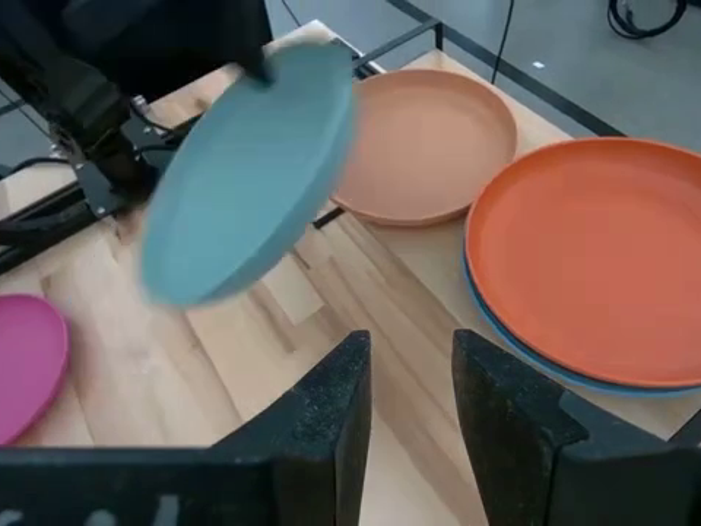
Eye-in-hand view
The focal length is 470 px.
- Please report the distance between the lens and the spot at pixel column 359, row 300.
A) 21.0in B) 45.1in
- A)
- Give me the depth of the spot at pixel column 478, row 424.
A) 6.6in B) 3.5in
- B)
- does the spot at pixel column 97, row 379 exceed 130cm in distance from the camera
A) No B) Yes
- A)
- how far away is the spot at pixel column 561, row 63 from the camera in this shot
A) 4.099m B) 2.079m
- B)
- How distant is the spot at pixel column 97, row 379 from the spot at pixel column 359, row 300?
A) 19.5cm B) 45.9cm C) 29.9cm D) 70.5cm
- C)
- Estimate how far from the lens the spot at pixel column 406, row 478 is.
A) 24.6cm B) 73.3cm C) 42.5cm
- C)
